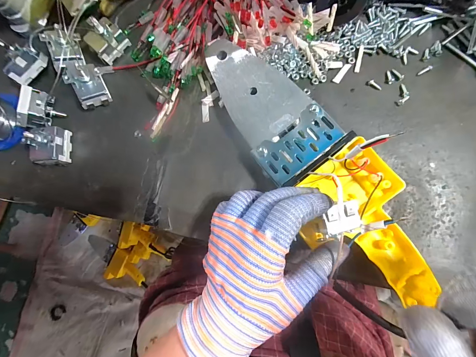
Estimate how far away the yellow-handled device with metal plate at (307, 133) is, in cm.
22.7
